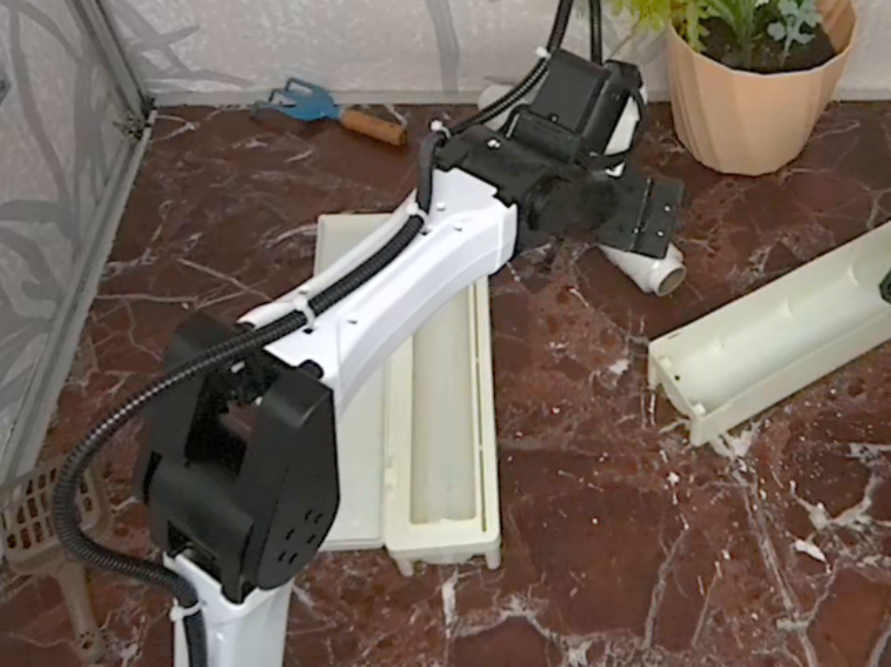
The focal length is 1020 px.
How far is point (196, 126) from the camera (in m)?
1.199
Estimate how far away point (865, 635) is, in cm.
84.0
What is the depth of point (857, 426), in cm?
96.4
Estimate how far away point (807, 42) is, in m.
1.094
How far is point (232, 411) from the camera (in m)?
0.564
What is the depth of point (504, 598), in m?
0.861
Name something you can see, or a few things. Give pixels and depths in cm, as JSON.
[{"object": "blue garden trowel", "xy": [294, 99], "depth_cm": 123.8}]
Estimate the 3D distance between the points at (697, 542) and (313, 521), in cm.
46.0
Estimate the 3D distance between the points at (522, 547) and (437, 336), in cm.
20.2
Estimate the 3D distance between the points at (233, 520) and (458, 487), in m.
0.355
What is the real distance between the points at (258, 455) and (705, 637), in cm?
49.5
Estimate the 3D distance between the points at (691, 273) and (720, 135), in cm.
15.6
